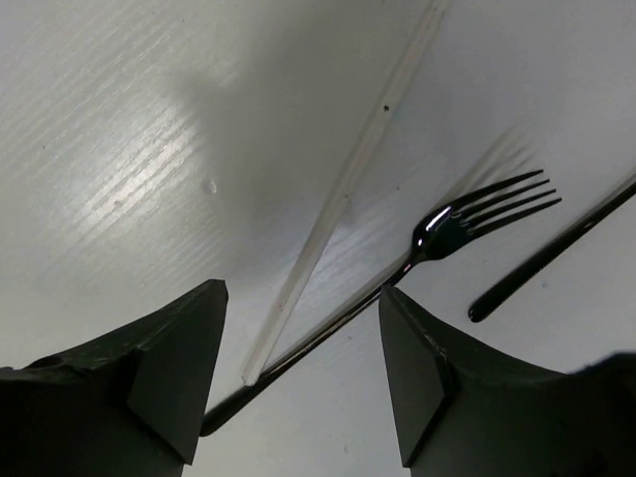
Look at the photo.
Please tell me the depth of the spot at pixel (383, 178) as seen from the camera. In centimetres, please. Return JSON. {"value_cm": 16.9}
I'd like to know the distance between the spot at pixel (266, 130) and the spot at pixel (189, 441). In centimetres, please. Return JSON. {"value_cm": 10.9}
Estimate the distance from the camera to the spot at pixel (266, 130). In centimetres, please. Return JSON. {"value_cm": 15.6}
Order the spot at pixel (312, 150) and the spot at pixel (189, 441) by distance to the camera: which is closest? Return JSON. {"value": "spot at pixel (189, 441)"}
